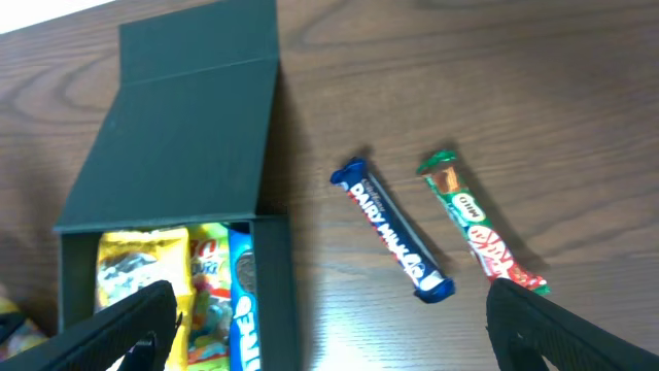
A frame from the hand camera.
So which is further, the spot at pixel (x=491, y=317) or the spot at pixel (x=60, y=210)?
(A) the spot at pixel (x=491, y=317) (B) the spot at pixel (x=60, y=210)
(B)
how far away is the spot at pixel (x=142, y=278) from the camera in this shot
(A) 31 centimeters (B) 8 centimeters (C) 16 centimeters
(A)
Where along the depth axis is the spot at pixel (x=342, y=149), counting from the camera?
(A) 33 centimeters (B) 16 centimeters (C) 135 centimeters (D) 67 centimeters
(A)
